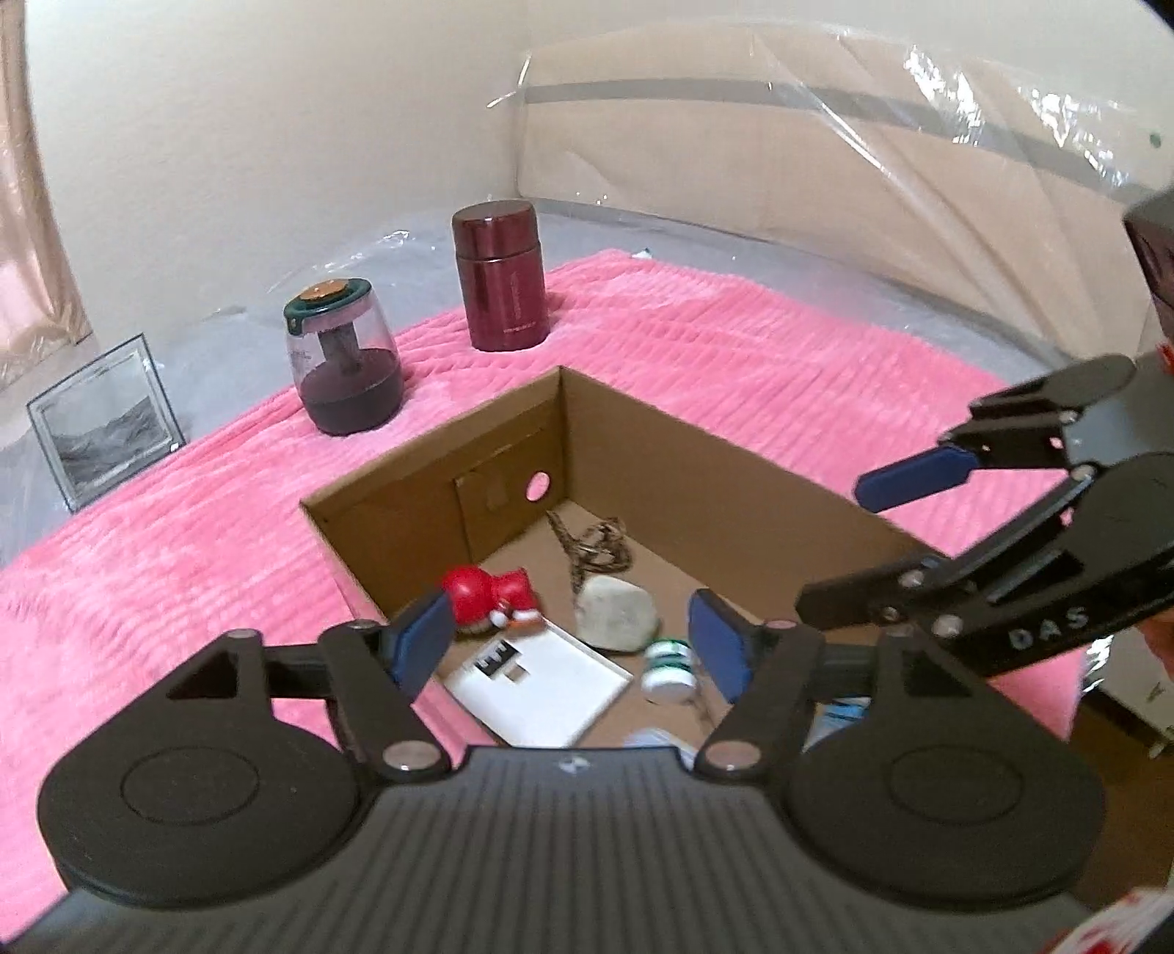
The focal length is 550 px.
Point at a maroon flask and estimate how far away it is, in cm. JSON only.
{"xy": [503, 276], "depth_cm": 66.3}
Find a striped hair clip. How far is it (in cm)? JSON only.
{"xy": [599, 547], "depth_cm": 42.4}
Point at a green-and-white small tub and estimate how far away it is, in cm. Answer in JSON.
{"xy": [668, 665], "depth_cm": 30.9}
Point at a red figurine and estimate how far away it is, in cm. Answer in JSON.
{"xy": [489, 595], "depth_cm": 34.7}
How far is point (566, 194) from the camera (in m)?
1.369
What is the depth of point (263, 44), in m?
0.816
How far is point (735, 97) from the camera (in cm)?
91.2
